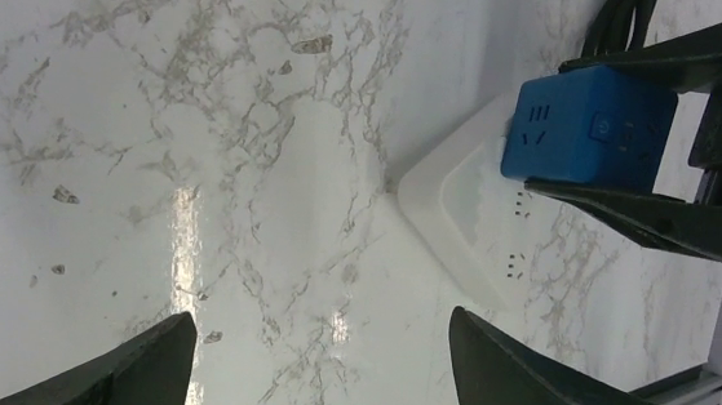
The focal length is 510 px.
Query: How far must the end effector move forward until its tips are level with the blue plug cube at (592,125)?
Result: 13.4 cm more.
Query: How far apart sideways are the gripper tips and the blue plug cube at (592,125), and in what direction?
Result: From here, 13.8 cm right.
